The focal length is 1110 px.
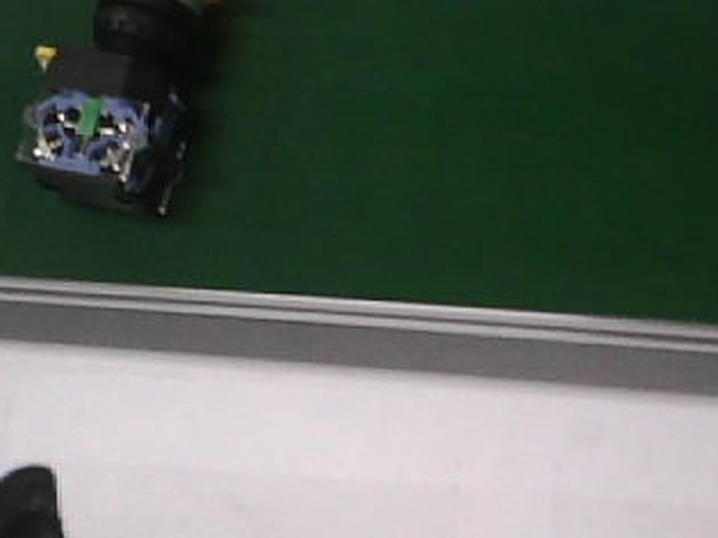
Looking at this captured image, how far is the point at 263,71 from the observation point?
32.9 centimetres

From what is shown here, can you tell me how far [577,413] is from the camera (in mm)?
345

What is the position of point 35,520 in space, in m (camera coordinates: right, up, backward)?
(-0.030, -0.023, -0.107)

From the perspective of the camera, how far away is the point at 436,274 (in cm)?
29.6

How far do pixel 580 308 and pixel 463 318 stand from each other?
3.1 centimetres

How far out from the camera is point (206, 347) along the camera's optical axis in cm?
37.9

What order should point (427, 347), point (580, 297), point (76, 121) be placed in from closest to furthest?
point (580, 297) < point (76, 121) < point (427, 347)

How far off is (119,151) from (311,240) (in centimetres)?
5.6

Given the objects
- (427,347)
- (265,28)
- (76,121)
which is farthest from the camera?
(427,347)

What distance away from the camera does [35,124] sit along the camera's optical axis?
0.31 m

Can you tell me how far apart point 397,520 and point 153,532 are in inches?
3.04

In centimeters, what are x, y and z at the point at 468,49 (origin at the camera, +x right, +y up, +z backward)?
(3.1, 6.3, -31.6)

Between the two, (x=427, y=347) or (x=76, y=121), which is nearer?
(x=76, y=121)

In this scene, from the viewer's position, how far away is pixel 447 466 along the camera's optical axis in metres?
0.35

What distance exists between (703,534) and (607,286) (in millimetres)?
92

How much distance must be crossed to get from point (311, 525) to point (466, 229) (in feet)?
0.37

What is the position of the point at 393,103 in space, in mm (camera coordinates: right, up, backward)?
(10, 47, -316)

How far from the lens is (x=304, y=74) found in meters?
0.33

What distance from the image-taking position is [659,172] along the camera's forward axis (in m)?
0.29

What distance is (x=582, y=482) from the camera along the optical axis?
1.108ft

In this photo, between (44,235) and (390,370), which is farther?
(390,370)

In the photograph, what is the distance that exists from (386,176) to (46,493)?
0.677 feet
